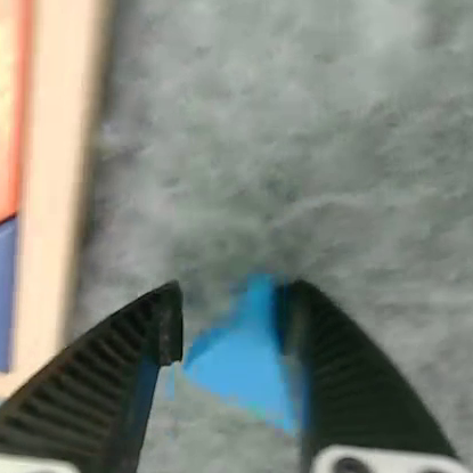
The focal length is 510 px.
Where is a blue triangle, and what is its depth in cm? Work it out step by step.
Position in the image: (235, 360)
Edges: (183, 368), (278, 353)
Size in pixels = sqrt((278 - 183)^2 + (368 - 353)^2) = 96 px
True size ≈ 2.4 cm
Depth = focal length * true size / size in pixels = 510 * 2.4 / 96 = 12.8 cm
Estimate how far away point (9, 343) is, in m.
0.12
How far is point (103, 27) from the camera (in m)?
0.09
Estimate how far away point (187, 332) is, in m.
0.13
